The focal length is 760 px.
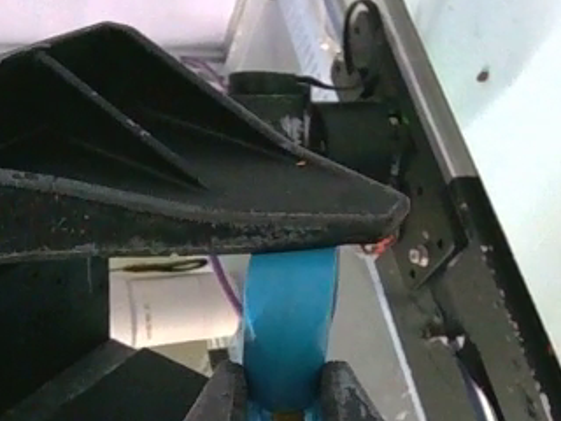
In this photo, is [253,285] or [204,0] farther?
[204,0]

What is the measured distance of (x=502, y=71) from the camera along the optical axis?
0.43m

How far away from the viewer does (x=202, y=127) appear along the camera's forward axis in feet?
0.56

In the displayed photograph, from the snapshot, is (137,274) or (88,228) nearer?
(88,228)

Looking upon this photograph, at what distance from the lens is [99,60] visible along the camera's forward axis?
170mm

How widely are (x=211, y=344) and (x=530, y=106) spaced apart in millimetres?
596

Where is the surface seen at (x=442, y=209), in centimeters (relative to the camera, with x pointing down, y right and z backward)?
(0.0, 10.2, -47.5)

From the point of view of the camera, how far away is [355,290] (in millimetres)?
605

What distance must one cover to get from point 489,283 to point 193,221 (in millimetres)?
343

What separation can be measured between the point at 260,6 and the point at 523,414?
48.7 cm

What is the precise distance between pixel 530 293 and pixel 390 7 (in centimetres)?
22.3

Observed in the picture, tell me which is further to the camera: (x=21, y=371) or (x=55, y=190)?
(x=21, y=371)

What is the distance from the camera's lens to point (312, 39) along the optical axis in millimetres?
651

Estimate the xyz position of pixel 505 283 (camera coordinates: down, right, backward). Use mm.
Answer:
(43, 132, -437)

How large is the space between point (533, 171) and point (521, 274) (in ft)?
0.21

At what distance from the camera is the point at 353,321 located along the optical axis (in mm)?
607

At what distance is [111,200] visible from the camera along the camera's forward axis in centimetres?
13.1

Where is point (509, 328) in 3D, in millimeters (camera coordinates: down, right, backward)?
(69, 133, -432)

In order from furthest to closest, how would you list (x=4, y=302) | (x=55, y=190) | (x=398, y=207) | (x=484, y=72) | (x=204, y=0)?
(x=204, y=0)
(x=484, y=72)
(x=4, y=302)
(x=398, y=207)
(x=55, y=190)

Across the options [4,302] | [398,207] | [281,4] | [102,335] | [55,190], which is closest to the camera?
[55,190]

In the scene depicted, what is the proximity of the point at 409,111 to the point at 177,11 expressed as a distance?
0.39m

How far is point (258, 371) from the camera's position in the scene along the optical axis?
13.5 centimetres

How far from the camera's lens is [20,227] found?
0.421ft
